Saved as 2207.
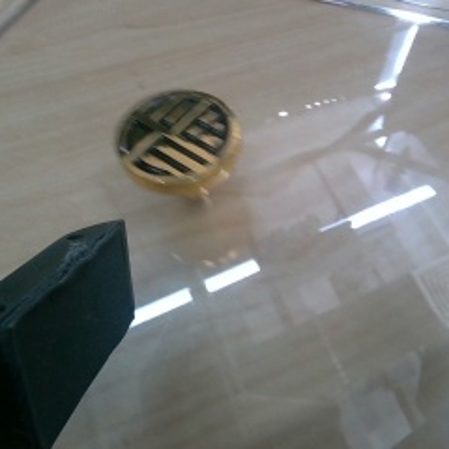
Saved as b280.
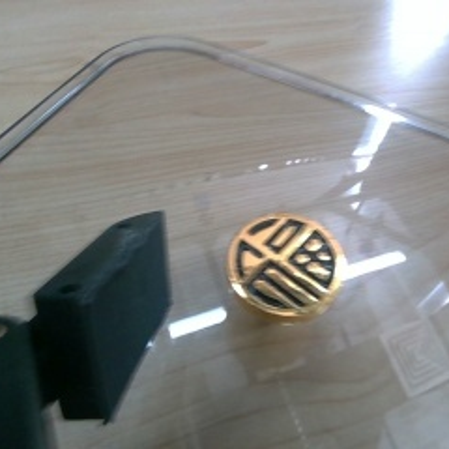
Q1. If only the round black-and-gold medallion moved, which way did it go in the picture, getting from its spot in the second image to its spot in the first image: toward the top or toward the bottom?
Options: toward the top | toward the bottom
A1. toward the top

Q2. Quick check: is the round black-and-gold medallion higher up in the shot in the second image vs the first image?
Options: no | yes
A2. no

